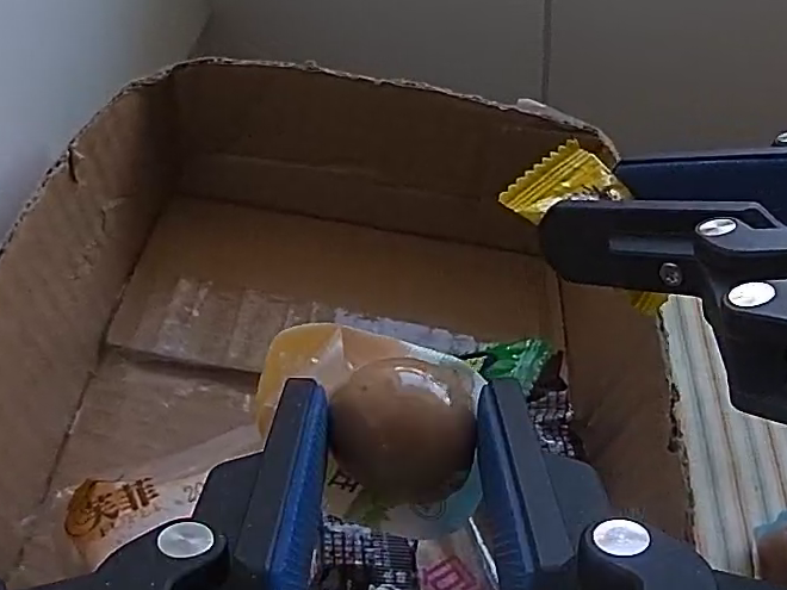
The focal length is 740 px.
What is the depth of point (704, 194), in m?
0.157
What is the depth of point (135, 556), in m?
0.072
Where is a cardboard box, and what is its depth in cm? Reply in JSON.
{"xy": [227, 202], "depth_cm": 27.7}
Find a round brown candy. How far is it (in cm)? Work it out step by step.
Pixel: (400, 417)
Edge pixels: (401, 358), (401, 503)
Span in pixels = 503 - 358 = 145 px
Physical span ≈ 2.5 cm
Distance from the camera = focal length * physical span / span in pixels = 740 * 2.5 / 145 = 12.8 cm
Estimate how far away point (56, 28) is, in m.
0.326
